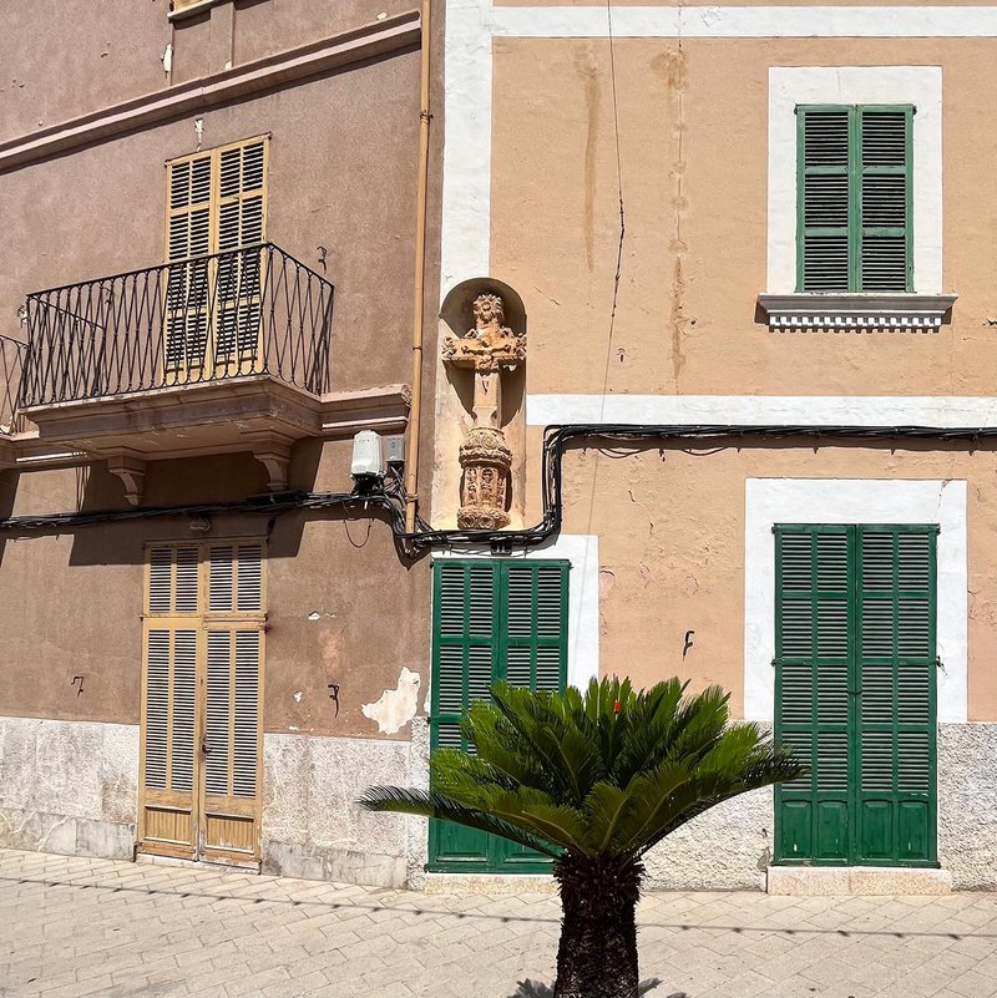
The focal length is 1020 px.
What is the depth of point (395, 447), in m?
8.539
